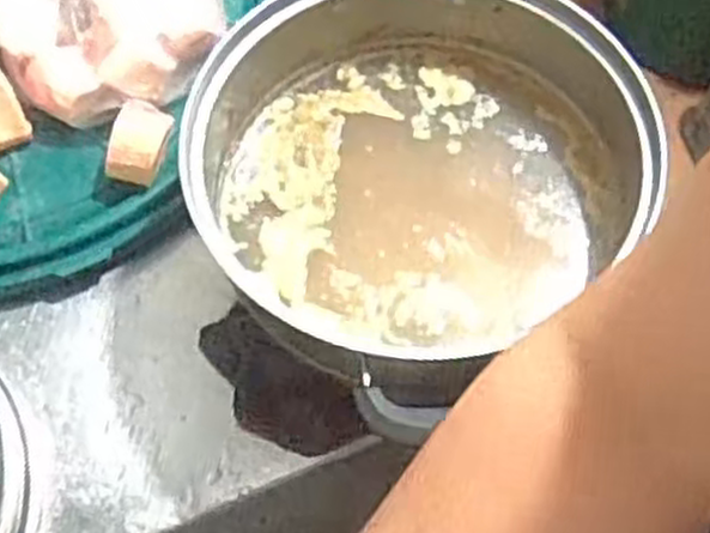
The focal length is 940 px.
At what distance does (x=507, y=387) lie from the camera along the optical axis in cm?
35.2

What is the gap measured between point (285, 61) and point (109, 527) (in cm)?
28.7

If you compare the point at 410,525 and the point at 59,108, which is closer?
the point at 410,525

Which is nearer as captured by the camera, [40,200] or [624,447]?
[624,447]

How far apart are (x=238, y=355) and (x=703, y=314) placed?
31.9 cm

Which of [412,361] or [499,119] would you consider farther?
[499,119]

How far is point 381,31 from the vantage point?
1.901ft

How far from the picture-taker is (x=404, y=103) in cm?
58.9

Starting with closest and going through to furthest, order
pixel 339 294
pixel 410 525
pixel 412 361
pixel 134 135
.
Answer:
1. pixel 410 525
2. pixel 412 361
3. pixel 339 294
4. pixel 134 135

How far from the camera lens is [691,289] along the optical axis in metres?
0.317

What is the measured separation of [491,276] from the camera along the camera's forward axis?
1.731 ft

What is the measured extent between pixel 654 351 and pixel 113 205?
0.379 m

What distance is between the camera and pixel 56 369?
22.44 inches

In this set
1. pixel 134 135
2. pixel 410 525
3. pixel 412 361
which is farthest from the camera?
pixel 134 135

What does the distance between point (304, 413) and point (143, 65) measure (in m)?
0.251

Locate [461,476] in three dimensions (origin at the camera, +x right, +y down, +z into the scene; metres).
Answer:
(0.040, 0.076, 0.358)

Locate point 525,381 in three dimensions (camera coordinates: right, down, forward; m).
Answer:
(0.062, 0.041, 0.347)

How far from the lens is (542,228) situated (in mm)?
533

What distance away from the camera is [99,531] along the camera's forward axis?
1.763 ft

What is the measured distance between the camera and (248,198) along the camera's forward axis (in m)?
0.564

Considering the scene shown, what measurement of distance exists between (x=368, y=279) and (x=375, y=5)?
0.170 m

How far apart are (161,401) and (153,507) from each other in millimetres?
57

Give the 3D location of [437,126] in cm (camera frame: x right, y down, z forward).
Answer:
(5.2, -8.8, 58.0)
